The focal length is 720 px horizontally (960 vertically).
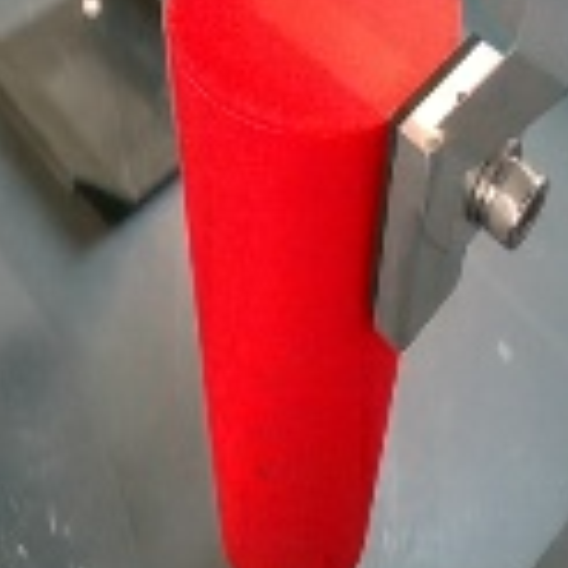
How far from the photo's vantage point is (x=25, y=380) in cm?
29.6

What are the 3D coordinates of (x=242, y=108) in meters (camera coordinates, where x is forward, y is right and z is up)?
(0.114, -0.007, 0.021)

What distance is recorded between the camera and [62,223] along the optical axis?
1.102ft

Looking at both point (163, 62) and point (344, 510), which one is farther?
point (163, 62)

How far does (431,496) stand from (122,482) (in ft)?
0.39

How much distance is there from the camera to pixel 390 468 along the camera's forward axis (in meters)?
0.28

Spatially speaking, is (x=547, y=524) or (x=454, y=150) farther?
(x=547, y=524)

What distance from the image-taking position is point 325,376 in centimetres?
15.0

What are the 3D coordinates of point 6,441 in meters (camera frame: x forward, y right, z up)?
(0.283, -0.110, -0.047)

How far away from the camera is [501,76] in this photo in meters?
0.11

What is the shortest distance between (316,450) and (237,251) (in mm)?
50

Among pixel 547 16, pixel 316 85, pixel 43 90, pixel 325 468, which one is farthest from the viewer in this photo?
pixel 43 90

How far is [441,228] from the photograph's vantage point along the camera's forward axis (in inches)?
4.59

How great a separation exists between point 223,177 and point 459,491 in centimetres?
18.8

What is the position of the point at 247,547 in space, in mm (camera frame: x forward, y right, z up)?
(205, -11, -57)

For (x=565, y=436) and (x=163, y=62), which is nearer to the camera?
(x=565, y=436)

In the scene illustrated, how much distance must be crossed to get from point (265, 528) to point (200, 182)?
0.287ft

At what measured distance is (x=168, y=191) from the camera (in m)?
0.35

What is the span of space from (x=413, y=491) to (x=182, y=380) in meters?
0.10

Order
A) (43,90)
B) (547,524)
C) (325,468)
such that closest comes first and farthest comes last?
(325,468), (547,524), (43,90)

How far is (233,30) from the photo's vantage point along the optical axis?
0.405 feet

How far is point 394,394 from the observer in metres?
0.30

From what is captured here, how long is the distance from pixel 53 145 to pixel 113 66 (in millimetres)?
77
